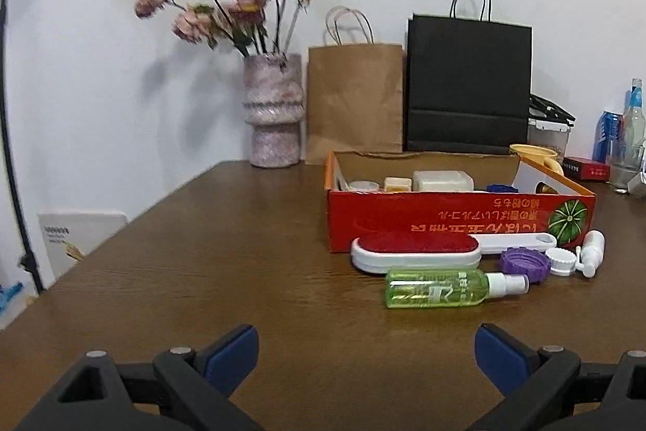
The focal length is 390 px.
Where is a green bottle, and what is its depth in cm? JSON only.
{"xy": [409, 289], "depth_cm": 32.0}
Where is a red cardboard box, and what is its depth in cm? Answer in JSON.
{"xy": [550, 202], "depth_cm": 42.1}
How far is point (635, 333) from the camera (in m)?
0.28
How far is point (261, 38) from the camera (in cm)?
69.2
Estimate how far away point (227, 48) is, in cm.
80.8
